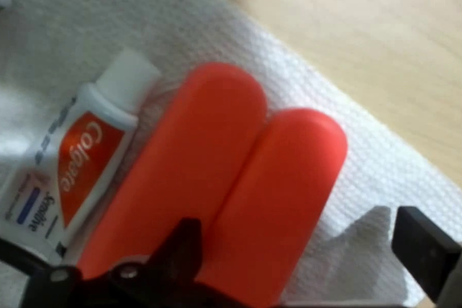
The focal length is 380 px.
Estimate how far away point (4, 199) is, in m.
0.169
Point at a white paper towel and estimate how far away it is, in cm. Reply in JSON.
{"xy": [371, 168], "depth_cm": 17.7}
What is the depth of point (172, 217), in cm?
14.9
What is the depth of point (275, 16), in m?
0.156
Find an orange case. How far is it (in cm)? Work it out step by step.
Position in the image: (263, 204)
Edges: (234, 184), (316, 225)
Apparent size = sqrt((316 - 234)**2 + (225 - 184)**2) = 92 px
Physical size ~ 3.8 cm
Distance = focal length * physical size / apparent size = 380 * 3.8 / 92 = 15.7 cm
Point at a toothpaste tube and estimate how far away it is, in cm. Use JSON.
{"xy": [74, 168], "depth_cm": 15.9}
